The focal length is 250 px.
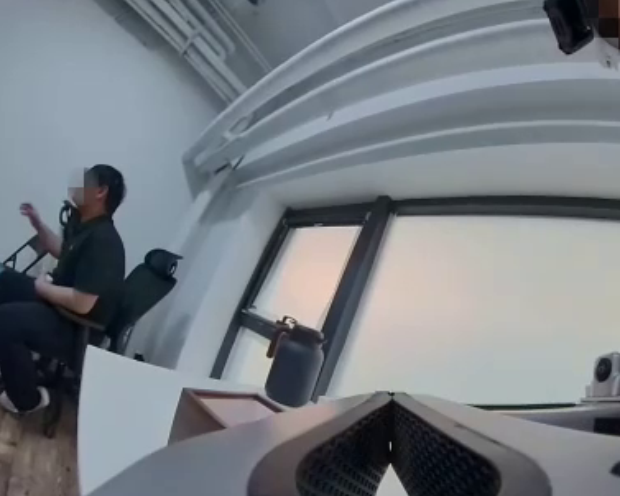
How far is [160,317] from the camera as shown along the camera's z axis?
234.8 cm

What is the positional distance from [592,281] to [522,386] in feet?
1.588

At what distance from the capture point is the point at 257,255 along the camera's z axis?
1941mm

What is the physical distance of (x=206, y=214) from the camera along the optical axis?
265.4cm

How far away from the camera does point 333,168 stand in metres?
1.370

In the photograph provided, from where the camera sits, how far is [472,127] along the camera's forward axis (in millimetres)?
841

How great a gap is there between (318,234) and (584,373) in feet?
5.292

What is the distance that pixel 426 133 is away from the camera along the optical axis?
3.319ft

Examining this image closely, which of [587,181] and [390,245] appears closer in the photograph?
[587,181]

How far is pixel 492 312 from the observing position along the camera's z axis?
29.57 inches

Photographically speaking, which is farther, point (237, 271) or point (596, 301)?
point (237, 271)

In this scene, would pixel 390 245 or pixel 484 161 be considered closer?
pixel 484 161

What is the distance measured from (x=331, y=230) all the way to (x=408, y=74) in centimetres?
101.6

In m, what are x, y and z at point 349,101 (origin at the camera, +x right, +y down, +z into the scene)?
(0.154, -0.711, 1.112)

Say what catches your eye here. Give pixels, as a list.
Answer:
- holder [216, 413]

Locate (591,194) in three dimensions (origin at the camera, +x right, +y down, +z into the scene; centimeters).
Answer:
(107.1, -25.3, 56.8)

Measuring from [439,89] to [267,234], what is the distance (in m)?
1.511

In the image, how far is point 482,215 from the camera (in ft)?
3.184
